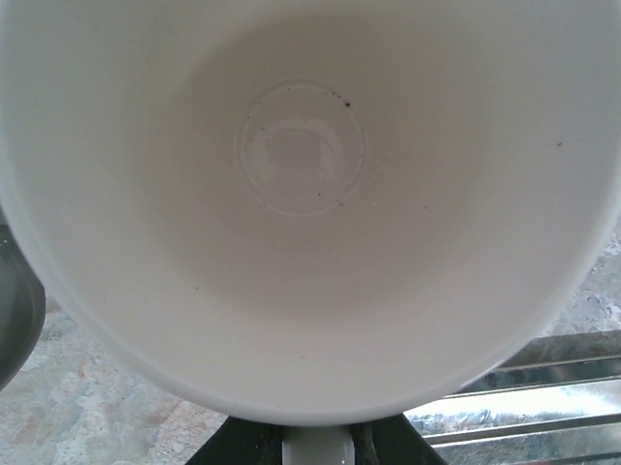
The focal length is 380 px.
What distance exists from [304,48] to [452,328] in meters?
0.107

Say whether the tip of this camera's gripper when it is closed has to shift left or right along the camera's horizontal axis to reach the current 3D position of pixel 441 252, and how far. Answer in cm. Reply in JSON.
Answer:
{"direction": "right", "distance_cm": 3.1}

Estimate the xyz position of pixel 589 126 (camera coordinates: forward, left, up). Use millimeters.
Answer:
(71, -53, 20)

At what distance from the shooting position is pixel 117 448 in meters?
0.180

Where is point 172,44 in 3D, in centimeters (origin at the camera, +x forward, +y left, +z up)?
(10.6, 3.9, 5.4)

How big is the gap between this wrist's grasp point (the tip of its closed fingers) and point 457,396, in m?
0.126

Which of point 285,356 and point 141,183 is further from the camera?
point 141,183

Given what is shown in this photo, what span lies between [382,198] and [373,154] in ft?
0.071

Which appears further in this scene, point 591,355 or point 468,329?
point 591,355

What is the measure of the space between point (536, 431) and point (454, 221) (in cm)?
16.6

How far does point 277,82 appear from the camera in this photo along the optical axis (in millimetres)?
143

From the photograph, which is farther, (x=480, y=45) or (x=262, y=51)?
(x=262, y=51)

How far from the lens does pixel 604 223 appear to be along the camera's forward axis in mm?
63

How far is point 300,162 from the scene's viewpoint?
151 mm

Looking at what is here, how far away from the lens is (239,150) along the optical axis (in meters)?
0.147

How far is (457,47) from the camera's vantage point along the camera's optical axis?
0.097m

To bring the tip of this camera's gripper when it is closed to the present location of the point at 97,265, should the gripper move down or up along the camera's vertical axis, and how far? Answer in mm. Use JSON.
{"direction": "up", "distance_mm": 27}

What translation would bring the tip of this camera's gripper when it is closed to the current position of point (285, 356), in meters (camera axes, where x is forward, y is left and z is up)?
(-0.025, 0.006, 0.010)

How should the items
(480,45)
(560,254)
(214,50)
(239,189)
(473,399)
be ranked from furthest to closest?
(473,399) → (239,189) → (214,50) → (480,45) → (560,254)

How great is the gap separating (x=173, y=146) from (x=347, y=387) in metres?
0.088

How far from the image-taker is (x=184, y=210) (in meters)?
0.109

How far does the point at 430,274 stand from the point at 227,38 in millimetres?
96

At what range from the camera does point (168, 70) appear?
0.109m

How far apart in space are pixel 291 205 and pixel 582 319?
0.155 m

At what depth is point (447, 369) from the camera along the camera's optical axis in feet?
0.201

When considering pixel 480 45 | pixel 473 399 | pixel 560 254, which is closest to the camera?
pixel 560 254

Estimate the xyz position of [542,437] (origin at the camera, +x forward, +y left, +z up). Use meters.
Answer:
(0.196, -0.122, -0.106)
